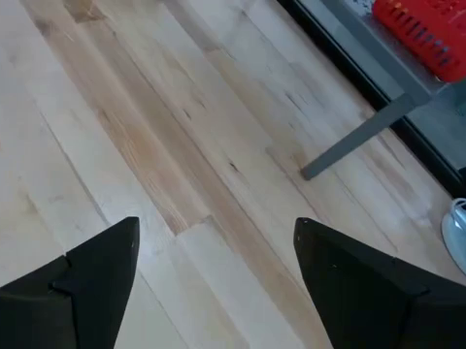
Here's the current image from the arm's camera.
how much do i slide the jaws over and up or down so they're lined up on the red basket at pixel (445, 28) Answer: 18cm right, then 8cm up.
How far must I push the gripper forward so the fingertips line up with the red basket? Answer: About 16cm.
